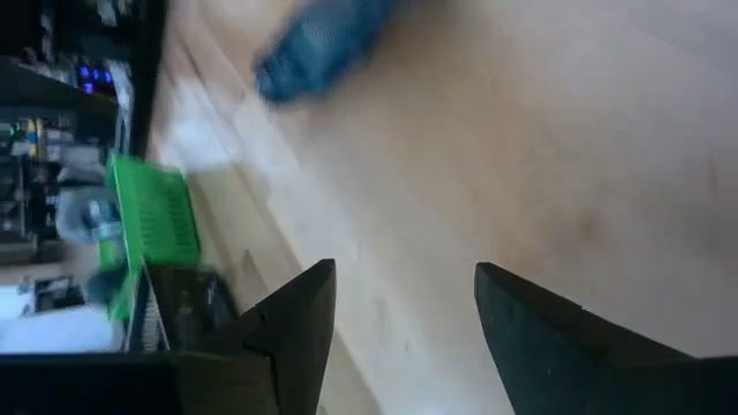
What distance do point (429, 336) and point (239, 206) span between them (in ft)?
0.596

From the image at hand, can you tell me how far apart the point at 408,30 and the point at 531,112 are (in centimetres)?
6.5

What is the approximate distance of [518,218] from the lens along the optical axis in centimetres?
11.9

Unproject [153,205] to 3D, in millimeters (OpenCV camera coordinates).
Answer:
(-188, -4, 320)

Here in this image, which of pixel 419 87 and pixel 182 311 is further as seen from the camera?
pixel 182 311

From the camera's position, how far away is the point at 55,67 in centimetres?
36.4

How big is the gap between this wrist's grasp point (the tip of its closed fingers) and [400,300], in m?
0.051

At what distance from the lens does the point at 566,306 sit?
3.01 inches

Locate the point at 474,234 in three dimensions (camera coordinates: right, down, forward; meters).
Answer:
(0.036, 0.008, 0.130)

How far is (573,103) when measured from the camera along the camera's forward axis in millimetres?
105

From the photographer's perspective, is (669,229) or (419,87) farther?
(419,87)

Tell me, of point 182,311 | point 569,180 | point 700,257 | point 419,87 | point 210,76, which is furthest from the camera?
point 210,76

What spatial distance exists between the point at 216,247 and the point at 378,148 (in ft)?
0.667

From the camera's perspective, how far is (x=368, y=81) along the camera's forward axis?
167mm

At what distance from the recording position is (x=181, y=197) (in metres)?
0.347

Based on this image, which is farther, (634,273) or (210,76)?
(210,76)

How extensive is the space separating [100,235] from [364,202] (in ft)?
0.975

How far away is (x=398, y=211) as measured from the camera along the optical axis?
0.157 metres

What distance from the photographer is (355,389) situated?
18.1 cm

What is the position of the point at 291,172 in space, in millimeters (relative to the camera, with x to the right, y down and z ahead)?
(-47, -22, 218)

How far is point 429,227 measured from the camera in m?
0.145

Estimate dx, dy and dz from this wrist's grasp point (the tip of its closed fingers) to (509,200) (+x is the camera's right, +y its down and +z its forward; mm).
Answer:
(34, -22, 11)

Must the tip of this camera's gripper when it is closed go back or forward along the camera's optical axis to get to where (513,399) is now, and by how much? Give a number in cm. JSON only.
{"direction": "back", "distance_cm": 2.5}

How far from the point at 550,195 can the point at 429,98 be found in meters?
0.059

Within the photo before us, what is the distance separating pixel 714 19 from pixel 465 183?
7.4 cm

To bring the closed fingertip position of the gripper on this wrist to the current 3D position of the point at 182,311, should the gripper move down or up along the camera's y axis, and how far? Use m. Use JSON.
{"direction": "down", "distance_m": 0.048}

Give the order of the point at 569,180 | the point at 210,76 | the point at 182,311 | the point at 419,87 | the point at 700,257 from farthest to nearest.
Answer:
the point at 210,76 > the point at 182,311 > the point at 419,87 > the point at 569,180 > the point at 700,257
